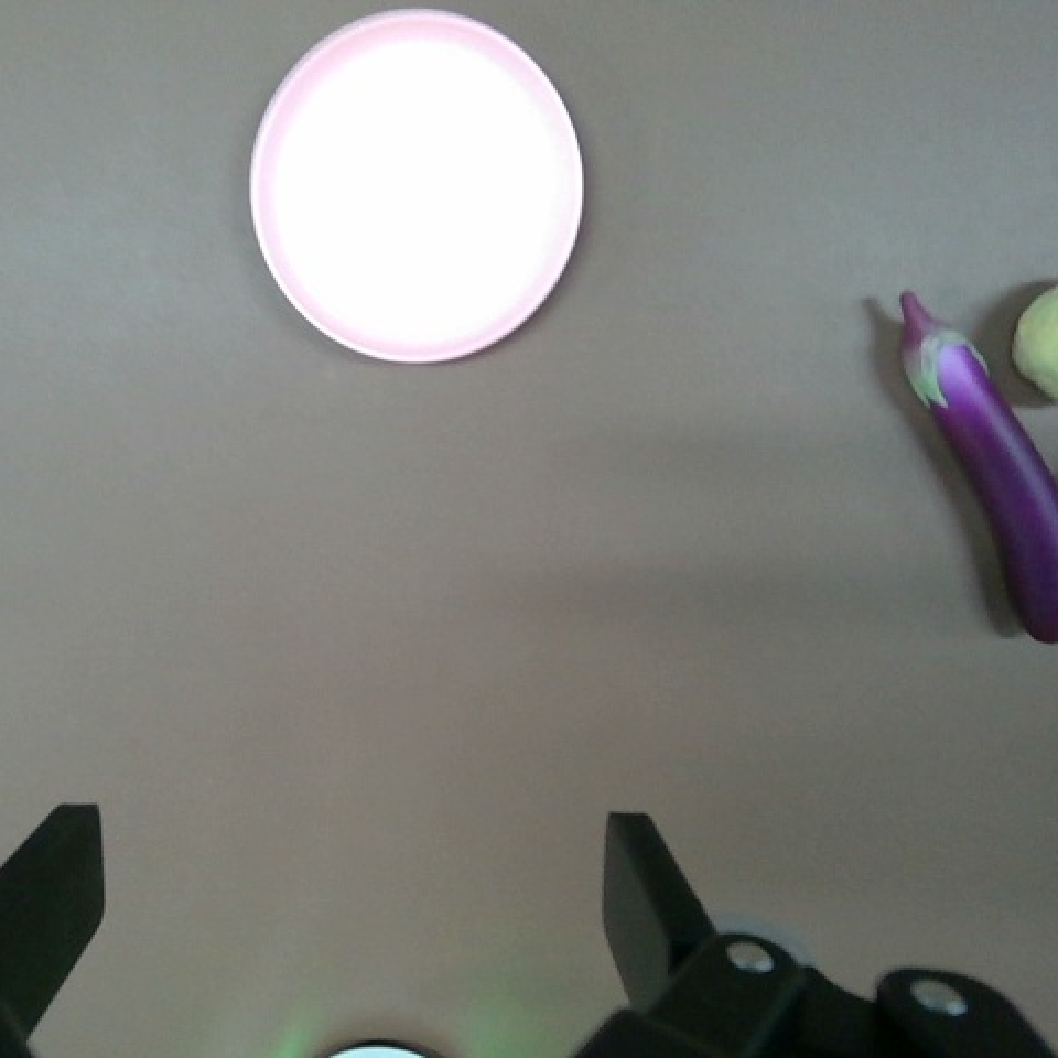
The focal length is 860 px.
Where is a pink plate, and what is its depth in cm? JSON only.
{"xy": [417, 184], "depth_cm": 52.5}
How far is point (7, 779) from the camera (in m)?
0.64
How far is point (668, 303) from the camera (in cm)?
54.0
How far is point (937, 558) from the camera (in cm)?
56.8
